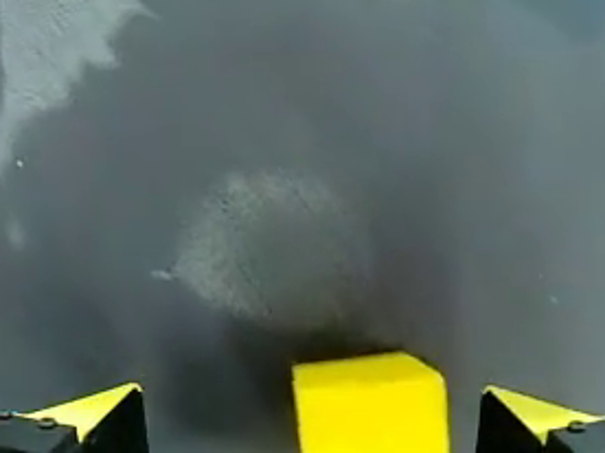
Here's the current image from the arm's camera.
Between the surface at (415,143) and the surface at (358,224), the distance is 28 millimeters.
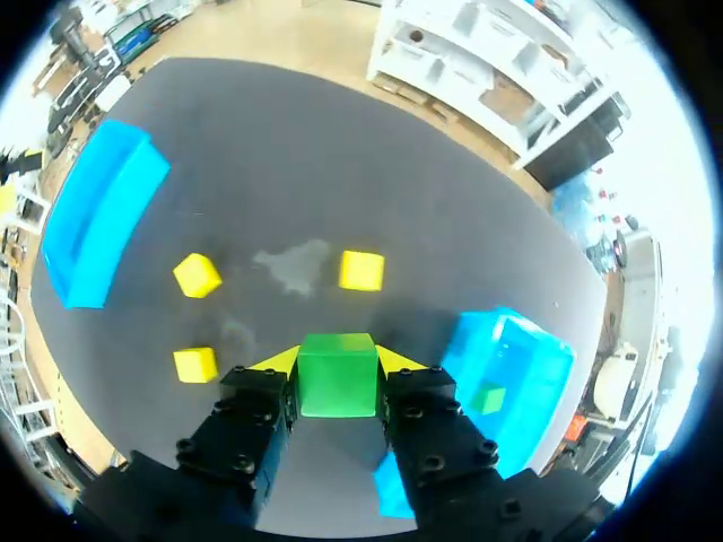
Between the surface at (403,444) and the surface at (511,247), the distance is 283 millimeters.
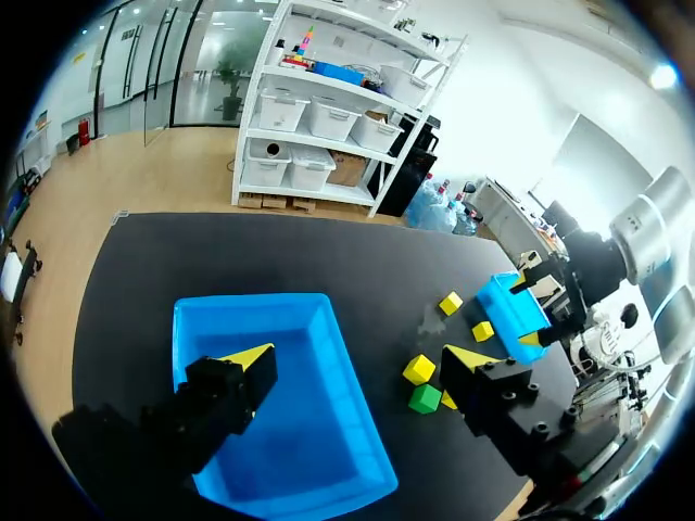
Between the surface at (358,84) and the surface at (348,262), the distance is 1274 millimeters.
